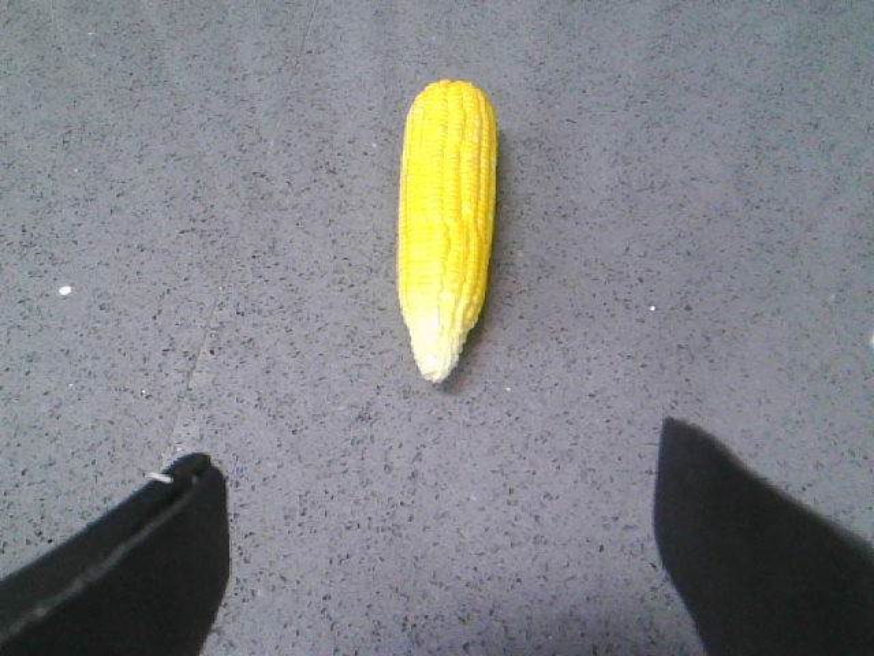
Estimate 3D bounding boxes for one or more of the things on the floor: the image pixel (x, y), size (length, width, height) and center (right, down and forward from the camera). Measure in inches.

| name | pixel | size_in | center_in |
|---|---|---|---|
| yellow corn cob | [448, 176] | [6.7, 1.9, 1.8] | [0.1, -1.9, 13.3] |

